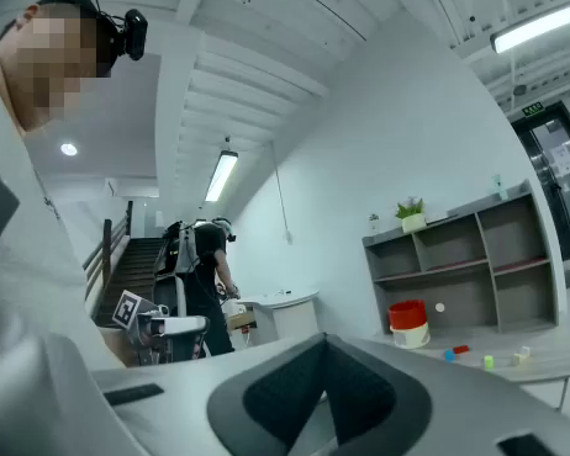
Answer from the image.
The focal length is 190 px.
Question: The spot at (284, 166) — depth (cm)? Return JSON.
Answer: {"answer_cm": 200.4}

Question: What is the depth value of the spot at (408, 94) (cm)? Return JSON.
Answer: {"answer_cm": 81.4}

Question: The container at (410, 323) is how far from the camera (cm)? Return JSON.
Answer: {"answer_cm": 64.8}

Question: From this vantage point, how far off is the spot at (209, 134) (cm)? Return JSON.
Answer: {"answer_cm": 201.4}

